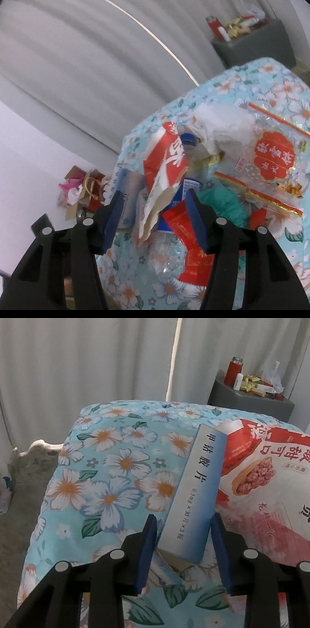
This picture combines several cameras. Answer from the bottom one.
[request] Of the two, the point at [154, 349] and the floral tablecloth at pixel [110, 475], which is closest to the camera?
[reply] The floral tablecloth at pixel [110, 475]
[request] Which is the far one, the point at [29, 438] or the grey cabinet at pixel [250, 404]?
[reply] The point at [29, 438]
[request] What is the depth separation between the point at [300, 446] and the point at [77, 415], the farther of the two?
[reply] 862 mm
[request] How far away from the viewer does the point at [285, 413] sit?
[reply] 1010 mm
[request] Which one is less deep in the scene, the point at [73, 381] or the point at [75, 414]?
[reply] The point at [73, 381]
